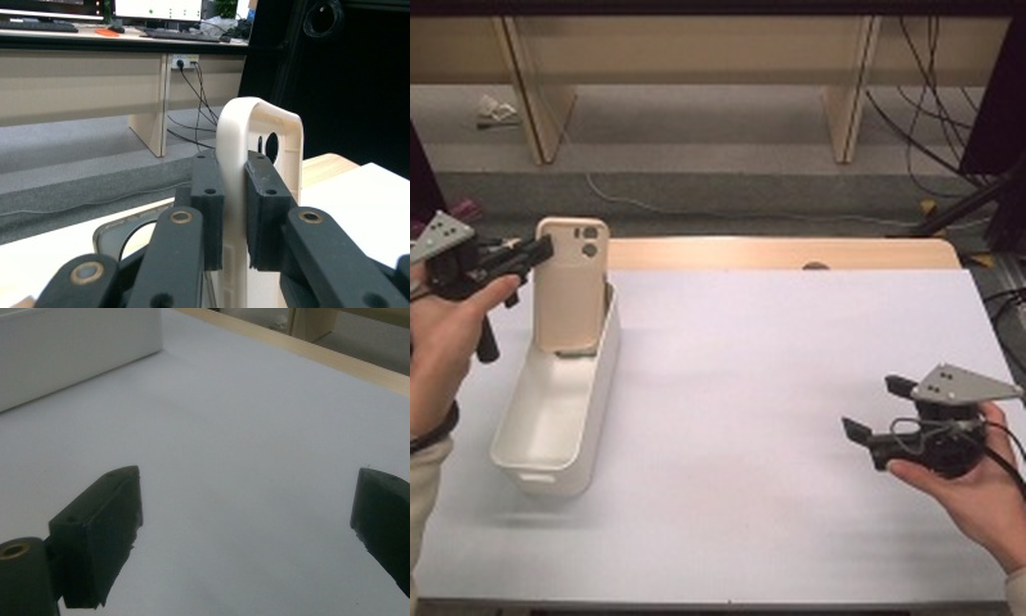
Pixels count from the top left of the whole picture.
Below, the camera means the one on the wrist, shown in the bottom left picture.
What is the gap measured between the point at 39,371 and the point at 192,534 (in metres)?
0.264

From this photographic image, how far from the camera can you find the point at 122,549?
0.269 feet

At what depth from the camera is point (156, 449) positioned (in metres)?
0.279

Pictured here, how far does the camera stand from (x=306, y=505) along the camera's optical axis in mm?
225

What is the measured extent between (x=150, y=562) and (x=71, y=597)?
0.136m

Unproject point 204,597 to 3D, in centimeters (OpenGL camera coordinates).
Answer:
(0.0, -8.8, -18.2)

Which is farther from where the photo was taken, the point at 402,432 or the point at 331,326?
the point at 331,326

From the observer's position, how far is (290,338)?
49.1cm

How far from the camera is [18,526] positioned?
0.226 m

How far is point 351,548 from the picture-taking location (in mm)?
197

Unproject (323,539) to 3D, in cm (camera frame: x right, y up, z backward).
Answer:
(8.9, -5.8, -20.4)

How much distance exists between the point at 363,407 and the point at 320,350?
0.186m

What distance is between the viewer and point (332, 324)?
204.0cm

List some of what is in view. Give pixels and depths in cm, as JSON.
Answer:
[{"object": "white bin", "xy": [46, 357], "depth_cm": 32.4}]

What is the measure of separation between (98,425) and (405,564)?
0.299 meters

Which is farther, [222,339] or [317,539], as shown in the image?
[222,339]

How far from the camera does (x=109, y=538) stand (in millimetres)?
75

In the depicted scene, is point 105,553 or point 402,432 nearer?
point 105,553
